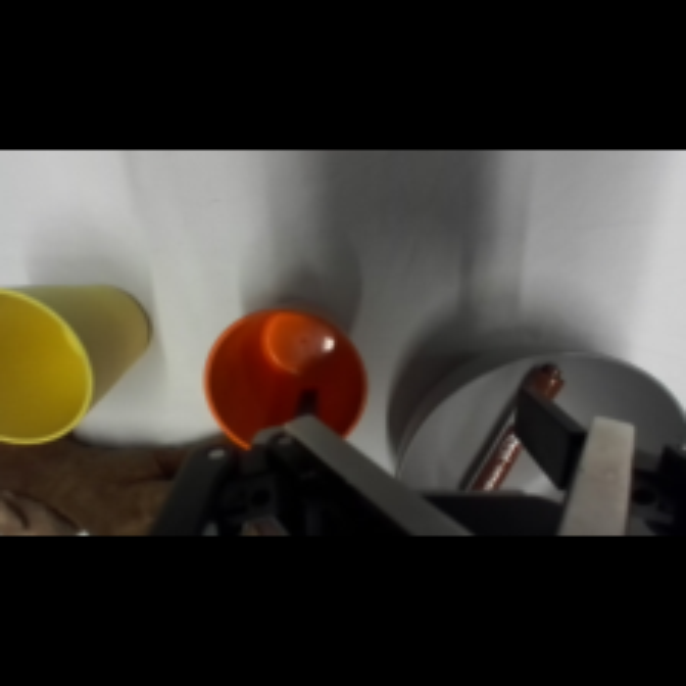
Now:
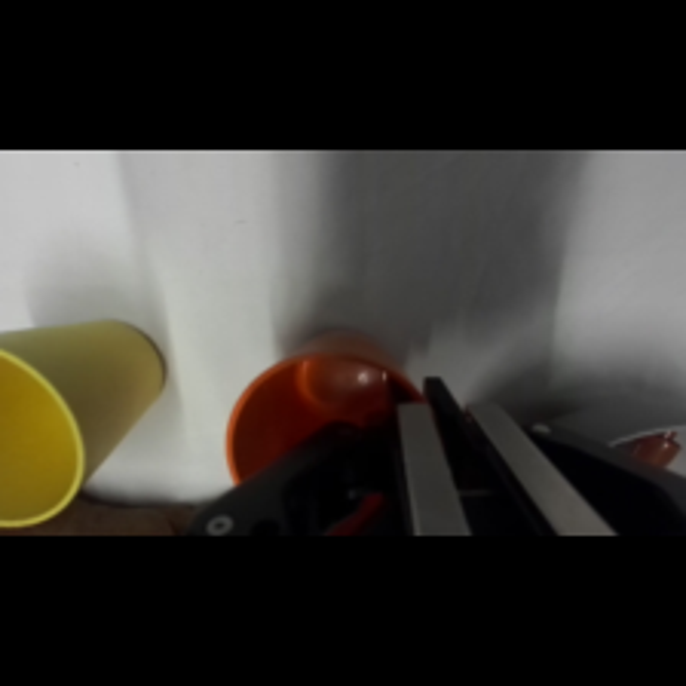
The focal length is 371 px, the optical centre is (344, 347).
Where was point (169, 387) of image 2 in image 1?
[154, 344]
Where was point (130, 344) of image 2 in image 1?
[121, 304]
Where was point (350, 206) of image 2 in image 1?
[304, 192]
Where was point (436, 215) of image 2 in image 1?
[372, 201]
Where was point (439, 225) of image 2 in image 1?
[374, 209]
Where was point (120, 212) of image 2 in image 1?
[112, 194]
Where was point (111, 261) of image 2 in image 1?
[103, 235]
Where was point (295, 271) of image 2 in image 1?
[260, 244]
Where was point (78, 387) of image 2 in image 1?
[85, 328]
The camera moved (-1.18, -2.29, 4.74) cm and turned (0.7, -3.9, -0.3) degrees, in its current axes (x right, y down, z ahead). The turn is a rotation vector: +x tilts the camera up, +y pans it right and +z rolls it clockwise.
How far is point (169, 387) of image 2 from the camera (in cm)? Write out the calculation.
Match in image 1: (154, 344)
Lens distortion: small
Corrected for the turn = (154, 344) rotated by (-0.7, 3.9, 0.3) degrees = (185, 348)
Disparity in y = 348 − 387 = -39 px
Pixels from centre = 348 − 347 = 1 px
Depth = (focal length × move down − pixels from centre × move ahead) / disparity = (371 × (-2.29) − 1 × 4.74) / (-39) = (-849.59 − 4.74) / (-39) = -854.33 / (-39) = 21.9 cm
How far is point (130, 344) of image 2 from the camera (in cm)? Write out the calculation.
Match in image 1: (121, 304)
Lens distortion: small
Corrected for the turn = (121, 304) rotated by (-0.7, 3.9, 0.3) degrees = (155, 309)
Disparity in y = 309 − 344 = -35 px
Pixels from centre = 309 − 347 = -38 px
Depth = (focal length × move down − pixels from centre × move ahead) / disparity = (371 × (-2.29) − (-38) × 4.74) / (-35) = (-849.59 − (-180.12)) / (-35) = -669.47 / (-35) = 19.1 cm
